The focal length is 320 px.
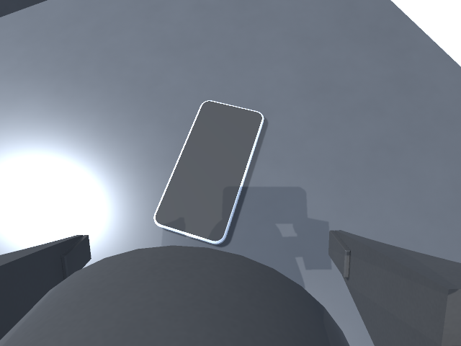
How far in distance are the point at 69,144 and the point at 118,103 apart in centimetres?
7.4

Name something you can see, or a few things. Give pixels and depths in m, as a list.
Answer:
- phone (210, 172): 0.337 m

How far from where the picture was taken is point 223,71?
40.1 cm

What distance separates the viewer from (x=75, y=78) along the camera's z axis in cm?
40.9

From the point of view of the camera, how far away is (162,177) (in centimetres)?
34.6

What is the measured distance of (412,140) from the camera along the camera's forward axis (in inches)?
13.70

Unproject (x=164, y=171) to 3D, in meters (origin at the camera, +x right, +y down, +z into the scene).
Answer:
(-0.072, -0.002, 0.349)

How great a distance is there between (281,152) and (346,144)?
7.2 cm

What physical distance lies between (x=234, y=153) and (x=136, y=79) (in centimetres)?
16.8

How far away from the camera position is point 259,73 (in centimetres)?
39.6

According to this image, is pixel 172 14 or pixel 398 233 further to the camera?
pixel 172 14

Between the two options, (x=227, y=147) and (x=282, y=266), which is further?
(x=227, y=147)

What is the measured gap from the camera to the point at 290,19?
0.430 m

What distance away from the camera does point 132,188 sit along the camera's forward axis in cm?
34.3

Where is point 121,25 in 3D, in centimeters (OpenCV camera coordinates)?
(-15.0, -20.4, 44.3)

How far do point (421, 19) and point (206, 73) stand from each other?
3.965ft

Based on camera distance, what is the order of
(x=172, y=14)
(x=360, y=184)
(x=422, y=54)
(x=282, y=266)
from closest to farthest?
(x=282, y=266) → (x=360, y=184) → (x=422, y=54) → (x=172, y=14)

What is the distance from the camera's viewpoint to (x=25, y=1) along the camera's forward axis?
1.957ft
